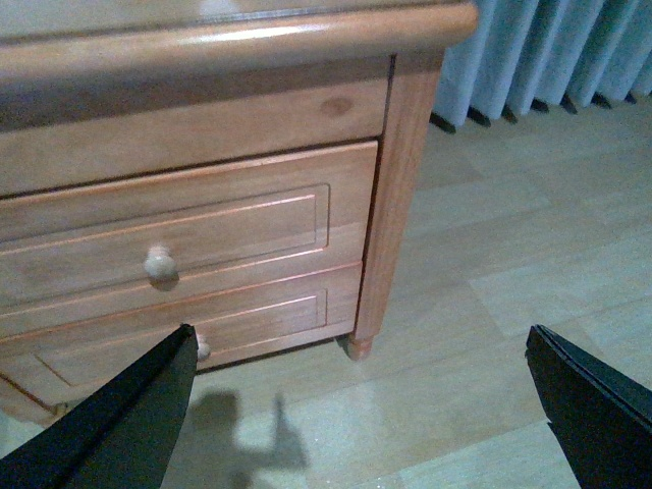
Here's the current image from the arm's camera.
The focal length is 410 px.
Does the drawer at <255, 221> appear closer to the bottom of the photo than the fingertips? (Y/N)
N.
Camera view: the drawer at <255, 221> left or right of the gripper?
Left.
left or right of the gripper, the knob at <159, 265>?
Left.
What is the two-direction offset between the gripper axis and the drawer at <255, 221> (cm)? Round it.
Left by 7 centimetres, down by 8 centimetres.
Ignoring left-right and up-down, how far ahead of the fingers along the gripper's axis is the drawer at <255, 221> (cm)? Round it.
23 centimetres.
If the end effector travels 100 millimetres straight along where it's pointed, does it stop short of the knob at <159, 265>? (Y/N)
Y.
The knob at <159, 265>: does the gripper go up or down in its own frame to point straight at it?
Down.
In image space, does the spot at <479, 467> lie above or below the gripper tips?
Below.
